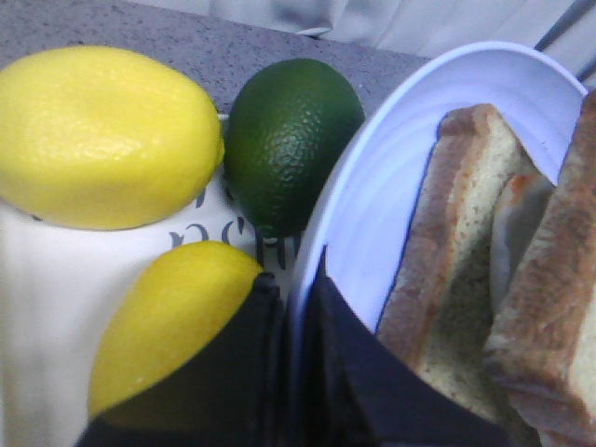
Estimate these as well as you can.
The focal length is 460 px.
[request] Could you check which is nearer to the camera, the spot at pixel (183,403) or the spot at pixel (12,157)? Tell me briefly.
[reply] It's the spot at pixel (183,403).
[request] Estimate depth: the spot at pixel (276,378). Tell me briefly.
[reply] I'd estimate 0.094 meters.
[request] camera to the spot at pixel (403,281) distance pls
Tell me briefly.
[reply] Around 0.168 meters.
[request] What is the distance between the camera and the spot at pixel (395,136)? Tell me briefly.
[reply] Approximately 0.168 meters.
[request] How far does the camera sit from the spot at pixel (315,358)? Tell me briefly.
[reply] Its depth is about 0.094 meters.
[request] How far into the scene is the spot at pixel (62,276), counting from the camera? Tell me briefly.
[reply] 0.169 meters from the camera.
